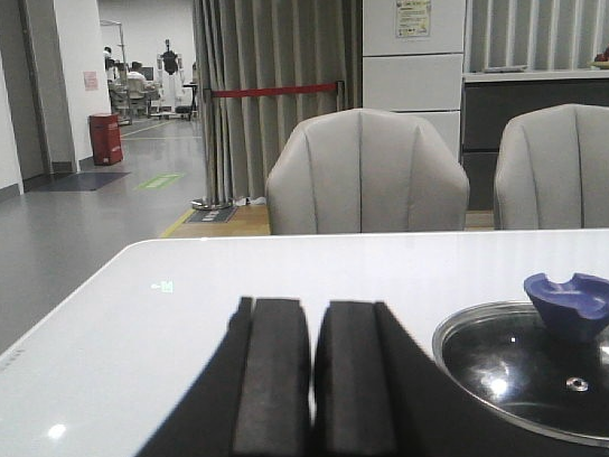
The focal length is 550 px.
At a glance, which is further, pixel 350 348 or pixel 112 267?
pixel 112 267

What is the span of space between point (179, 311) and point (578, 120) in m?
1.126

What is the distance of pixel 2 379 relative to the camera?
536mm

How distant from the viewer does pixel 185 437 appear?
0.074 metres

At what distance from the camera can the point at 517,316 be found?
16.52 inches

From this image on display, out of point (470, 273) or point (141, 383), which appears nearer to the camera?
point (141, 383)

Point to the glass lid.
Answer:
(563, 372)

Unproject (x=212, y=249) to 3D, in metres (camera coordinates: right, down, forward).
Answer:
(-0.145, 0.032, 0.867)

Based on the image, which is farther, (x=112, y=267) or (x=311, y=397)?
(x=112, y=267)

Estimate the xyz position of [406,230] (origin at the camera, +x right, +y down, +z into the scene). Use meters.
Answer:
(0.257, 0.004, 1.370)

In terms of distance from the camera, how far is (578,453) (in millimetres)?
282

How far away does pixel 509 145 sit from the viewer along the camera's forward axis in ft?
4.258

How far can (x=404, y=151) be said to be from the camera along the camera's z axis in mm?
1360

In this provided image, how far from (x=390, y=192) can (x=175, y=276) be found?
29.17 inches

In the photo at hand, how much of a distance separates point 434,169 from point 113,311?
870mm

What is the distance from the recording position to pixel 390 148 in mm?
1375

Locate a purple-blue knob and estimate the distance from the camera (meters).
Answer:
(577, 302), 0.342 meters

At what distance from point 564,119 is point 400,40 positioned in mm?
1954

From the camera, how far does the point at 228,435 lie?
7.5 cm
